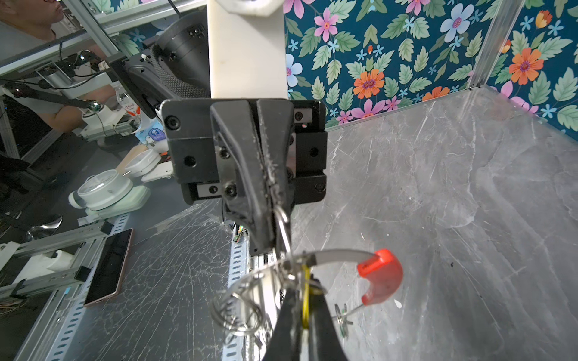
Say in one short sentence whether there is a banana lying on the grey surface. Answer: No, there is no banana on the grey surface.
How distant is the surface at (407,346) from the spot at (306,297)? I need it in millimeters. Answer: 357 millimeters
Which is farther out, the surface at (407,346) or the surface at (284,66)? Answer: the surface at (407,346)
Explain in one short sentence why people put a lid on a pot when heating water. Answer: A lid keeps the heat in, so the water boils sooner.
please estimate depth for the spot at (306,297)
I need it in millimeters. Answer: 76 millimeters
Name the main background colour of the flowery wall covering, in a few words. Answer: Dark teal blue
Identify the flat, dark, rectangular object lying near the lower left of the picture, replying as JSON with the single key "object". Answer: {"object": "smartphone"}
